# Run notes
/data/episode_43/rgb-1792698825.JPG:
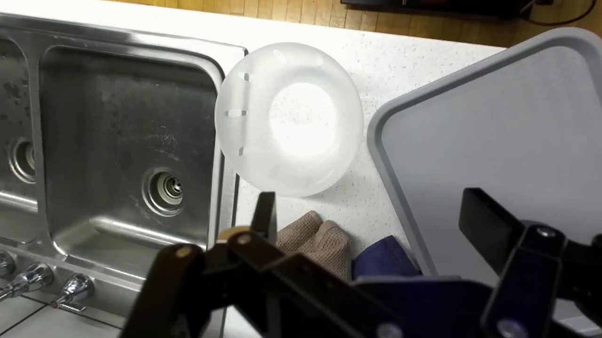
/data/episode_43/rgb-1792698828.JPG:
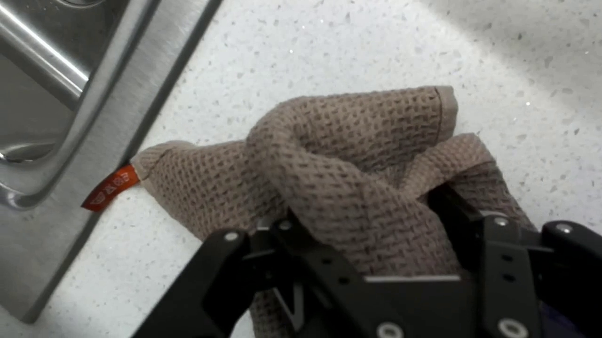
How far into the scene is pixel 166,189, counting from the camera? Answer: 0.169 metres
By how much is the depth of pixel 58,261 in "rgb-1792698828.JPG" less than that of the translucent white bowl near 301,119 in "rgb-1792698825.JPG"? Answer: 0.289 metres
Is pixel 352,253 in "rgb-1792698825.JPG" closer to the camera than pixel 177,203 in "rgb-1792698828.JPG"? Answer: no
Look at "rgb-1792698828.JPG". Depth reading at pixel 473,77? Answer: 0.158 metres
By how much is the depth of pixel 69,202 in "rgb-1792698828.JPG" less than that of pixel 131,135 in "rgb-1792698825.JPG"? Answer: 0.529 metres
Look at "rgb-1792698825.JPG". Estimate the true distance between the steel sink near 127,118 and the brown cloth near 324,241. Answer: 0.520 metres
